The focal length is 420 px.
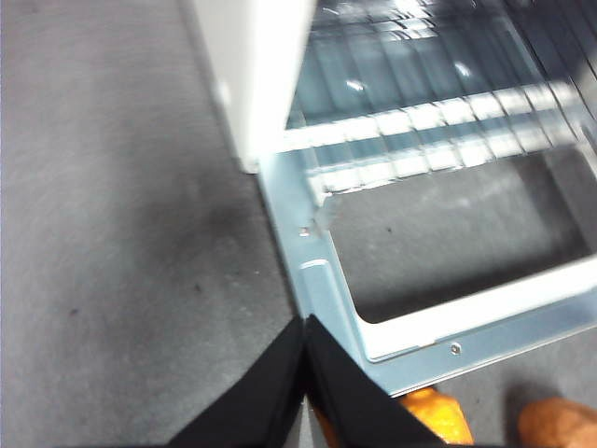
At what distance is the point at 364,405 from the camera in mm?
74

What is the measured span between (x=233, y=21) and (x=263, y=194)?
122 millimetres

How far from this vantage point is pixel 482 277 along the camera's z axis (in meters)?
0.326

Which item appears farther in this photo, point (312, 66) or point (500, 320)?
point (312, 66)

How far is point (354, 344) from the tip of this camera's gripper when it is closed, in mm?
132

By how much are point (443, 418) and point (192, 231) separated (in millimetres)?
198

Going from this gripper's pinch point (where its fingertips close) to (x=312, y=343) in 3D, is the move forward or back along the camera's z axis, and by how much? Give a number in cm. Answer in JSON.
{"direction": "back", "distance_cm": 2.2}

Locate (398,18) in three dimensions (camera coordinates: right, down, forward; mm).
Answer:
(82, -182, 374)

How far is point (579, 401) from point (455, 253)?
0.443ft

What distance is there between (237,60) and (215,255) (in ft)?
0.434

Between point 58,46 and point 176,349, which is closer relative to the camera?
point 176,349

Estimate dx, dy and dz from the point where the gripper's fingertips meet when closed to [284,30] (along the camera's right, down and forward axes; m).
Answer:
(-0.010, -0.112, 0.057)

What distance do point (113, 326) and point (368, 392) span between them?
229 mm

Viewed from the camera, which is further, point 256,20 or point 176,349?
point 176,349

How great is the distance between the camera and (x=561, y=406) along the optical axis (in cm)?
26.7

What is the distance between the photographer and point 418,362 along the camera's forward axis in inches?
9.82

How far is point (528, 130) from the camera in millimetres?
358

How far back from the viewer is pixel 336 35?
1.169 ft

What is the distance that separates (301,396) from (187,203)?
0.219 meters

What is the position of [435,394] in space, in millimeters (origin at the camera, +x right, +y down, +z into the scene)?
(78, 102, 257)

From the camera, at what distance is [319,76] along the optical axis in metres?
0.339

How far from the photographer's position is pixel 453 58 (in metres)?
0.370

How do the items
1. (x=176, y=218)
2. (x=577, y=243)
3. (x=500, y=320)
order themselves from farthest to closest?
(x=577, y=243), (x=176, y=218), (x=500, y=320)

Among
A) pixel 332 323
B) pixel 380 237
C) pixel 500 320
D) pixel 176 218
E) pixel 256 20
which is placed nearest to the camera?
pixel 256 20

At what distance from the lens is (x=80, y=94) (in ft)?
1.042

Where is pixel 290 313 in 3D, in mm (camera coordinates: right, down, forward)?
(-10, 60, 288)

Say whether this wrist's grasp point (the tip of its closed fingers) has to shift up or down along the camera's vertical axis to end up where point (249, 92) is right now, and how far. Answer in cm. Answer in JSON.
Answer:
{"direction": "up", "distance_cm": 9.7}
